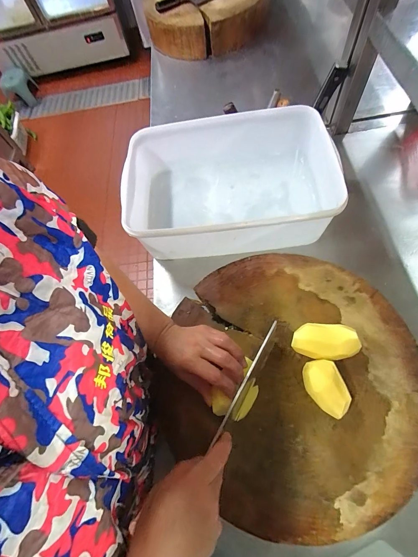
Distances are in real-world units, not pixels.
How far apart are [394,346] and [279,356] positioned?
0.172 meters

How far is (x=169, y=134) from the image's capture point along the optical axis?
64.6 cm

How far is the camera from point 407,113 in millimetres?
765

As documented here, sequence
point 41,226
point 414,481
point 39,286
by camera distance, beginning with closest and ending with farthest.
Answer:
point 39,286
point 41,226
point 414,481

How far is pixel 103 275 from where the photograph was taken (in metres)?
0.275

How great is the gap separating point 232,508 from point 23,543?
0.270 m

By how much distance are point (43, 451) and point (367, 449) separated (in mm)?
388

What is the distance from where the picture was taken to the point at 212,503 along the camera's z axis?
0.248 metres

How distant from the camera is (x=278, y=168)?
667 mm

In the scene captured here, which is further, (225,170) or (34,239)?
(225,170)

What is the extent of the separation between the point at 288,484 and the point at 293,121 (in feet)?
2.282

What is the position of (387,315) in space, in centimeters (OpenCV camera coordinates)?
(28.3, 5.9, 41.8)

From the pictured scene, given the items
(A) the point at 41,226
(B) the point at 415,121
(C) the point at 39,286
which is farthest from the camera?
(B) the point at 415,121

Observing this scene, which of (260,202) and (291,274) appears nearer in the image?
(291,274)

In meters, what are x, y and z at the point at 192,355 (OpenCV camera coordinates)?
(-0.022, 0.104, 0.357)

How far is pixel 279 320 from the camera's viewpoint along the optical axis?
1.443 ft

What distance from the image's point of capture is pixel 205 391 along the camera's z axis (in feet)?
1.210

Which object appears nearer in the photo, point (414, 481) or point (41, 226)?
point (41, 226)

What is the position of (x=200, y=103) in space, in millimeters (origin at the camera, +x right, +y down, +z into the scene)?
(-28, -593, 894)

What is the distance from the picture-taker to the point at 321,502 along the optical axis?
33.4cm

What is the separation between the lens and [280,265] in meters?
0.487

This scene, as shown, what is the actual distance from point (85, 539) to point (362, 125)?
3.337ft

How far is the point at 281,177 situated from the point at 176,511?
65.1 cm
